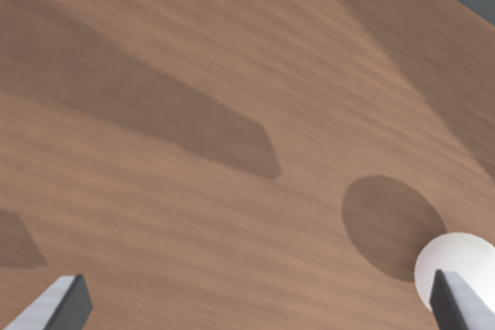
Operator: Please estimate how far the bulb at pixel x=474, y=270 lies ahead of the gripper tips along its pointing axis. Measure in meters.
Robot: 0.011
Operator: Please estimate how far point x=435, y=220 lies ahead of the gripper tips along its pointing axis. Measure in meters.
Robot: 0.036
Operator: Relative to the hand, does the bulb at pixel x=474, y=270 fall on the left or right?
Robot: right
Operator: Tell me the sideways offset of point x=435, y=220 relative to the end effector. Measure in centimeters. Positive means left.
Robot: -5.4
